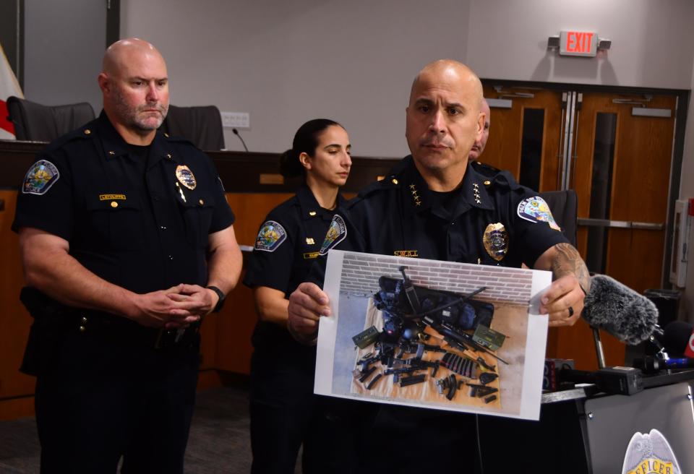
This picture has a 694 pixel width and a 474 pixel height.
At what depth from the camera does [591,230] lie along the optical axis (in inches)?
294

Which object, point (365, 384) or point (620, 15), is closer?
point (365, 384)

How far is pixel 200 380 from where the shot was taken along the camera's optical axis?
4.23 meters

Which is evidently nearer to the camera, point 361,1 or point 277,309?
point 277,309

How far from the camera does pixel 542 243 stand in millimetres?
1344

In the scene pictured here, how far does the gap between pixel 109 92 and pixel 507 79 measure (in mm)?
5797

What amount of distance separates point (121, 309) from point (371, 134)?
17.8ft

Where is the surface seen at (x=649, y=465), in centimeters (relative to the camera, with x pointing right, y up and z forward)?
(61, -46, 155)

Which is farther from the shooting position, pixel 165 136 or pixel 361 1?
pixel 361 1

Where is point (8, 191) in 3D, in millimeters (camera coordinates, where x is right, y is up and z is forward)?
(-1557, 208, 3520)

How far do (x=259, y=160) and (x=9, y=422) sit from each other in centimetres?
208

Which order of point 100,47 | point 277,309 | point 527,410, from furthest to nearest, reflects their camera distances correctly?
point 100,47 > point 277,309 > point 527,410

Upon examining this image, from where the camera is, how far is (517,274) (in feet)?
3.88

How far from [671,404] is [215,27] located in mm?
5946

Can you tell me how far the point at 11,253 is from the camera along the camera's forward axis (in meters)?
3.50

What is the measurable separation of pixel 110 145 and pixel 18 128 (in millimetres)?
2861

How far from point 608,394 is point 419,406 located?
0.49m

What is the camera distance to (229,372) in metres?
4.32

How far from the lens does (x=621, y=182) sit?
741 centimetres

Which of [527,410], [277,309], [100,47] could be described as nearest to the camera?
[527,410]

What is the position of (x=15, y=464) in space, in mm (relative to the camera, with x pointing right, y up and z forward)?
(-1306, -896, 3016)

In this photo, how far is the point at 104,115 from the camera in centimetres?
204

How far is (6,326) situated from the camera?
3.49 meters
